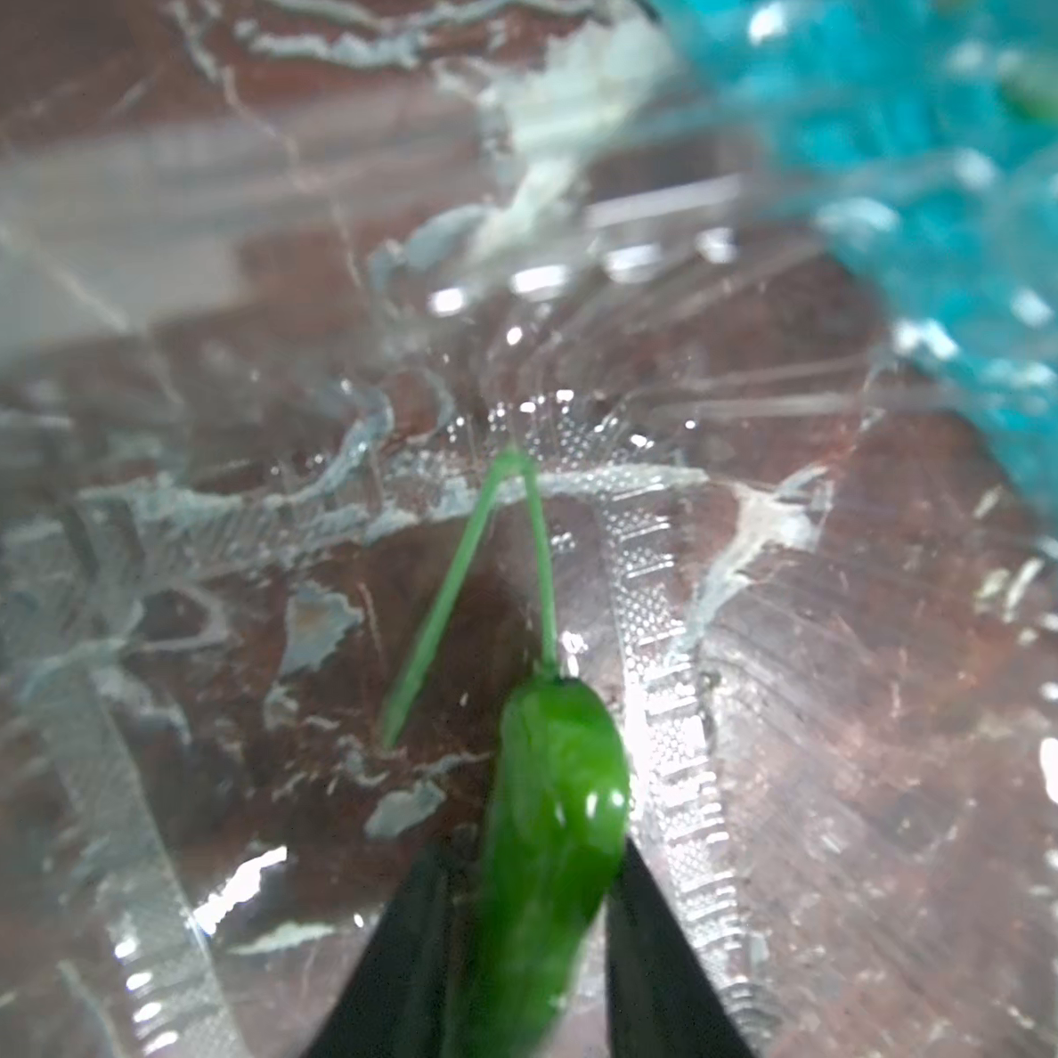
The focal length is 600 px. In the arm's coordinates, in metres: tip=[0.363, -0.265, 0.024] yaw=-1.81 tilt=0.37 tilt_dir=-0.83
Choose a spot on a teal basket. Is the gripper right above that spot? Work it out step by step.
Teal basket: at (859, 94)
Spot straight below the gripper: (523, 859)
Offset right in the picture ≈ 0.051 m
Offset up in the picture ≈ 0.109 m
Picture right, in the arm's axes = (cos(yaw), sin(yaw)) = (cos(-1.81), sin(-1.81)) = (-0.237, -0.972)
Picture up, in the arm's axes = (-sin(yaw), cos(yaw)) = (0.972, -0.237)
Move = offset right · picture right + offset up · picture up = 0.051 · (-0.237, -0.972) + 0.109 · (0.972, -0.237) = (0.094, -0.075) m
New position = tip + move = (0.363, -0.265) + (0.094, -0.075) = (0.457, -0.340) m
Distance to move = √(0.094² + (-0.075)²) = 0.120 m
Lined up (within 0.02 m)? 0.120 ≥ 0.02, so no
